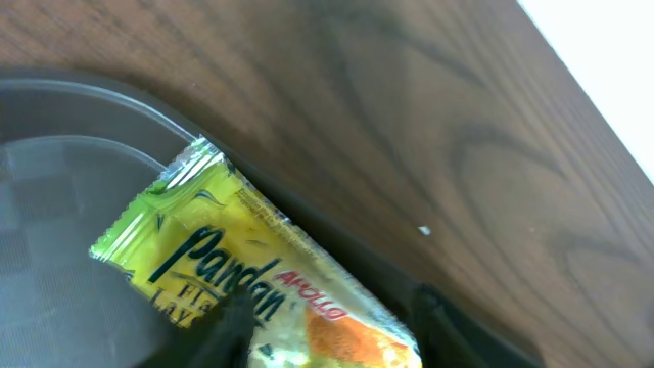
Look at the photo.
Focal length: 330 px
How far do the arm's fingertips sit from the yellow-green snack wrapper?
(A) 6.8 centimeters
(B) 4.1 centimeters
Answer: B
